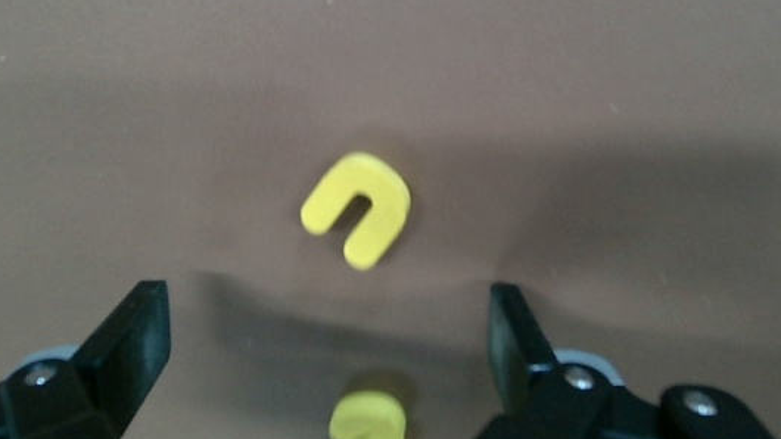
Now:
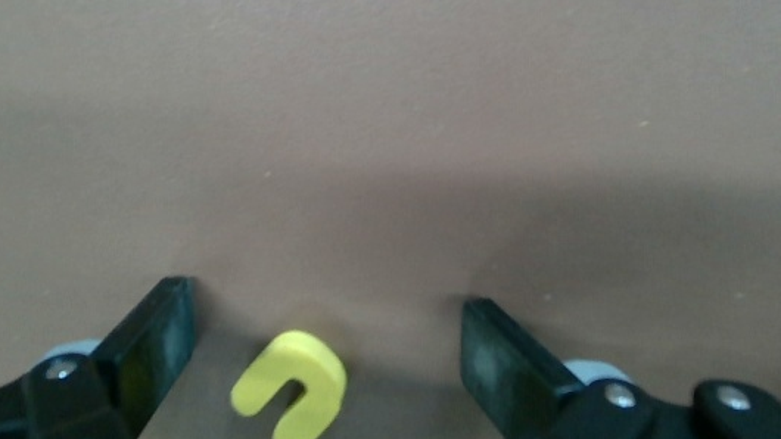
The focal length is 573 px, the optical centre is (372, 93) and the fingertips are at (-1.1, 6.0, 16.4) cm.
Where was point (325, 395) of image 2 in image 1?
[390, 207]
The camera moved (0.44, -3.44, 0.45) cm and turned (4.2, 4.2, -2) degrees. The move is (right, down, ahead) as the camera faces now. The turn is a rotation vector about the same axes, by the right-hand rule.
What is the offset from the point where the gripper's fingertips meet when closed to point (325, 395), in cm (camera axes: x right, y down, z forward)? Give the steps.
Match in image 1: (390, 207)
Lens distortion: small
With the camera's turn undone = (390, 207) rotated by (-4.2, -4.2, 2) degrees = (343, 251)
Disparity in y = 251 − 395 = -144 px
Pixels from centre = 251 − 93 = 158 px
Depth = (focal length × move down − pixels from centre × move ahead) ÷ disparity = (573 × (-3.44) − 158 × 0.45) ÷ (-144) = (-1971.12 − 71.1) ÷ (-144) = -2042.22 ÷ (-144) = 14.2 cm
Right of the camera = (x − centre x) × depth ÷ focal length = (325 − 372) × 14.2 ÷ 573 = -1.2 cm
Down from the camera = (y − centre y) × depth ÷ focal length = (395 − 93) × 14.2 ÷ 573 = 7.5 cm
From the fingertips = (right, down, depth) − fingertips = (-1.2, 7.5, 14.2) − (-1.1, 6.0, 16.4) = (-0.1, 1.5, -2.2) cm
If I closed now, would that point be between the fingertips? maybe
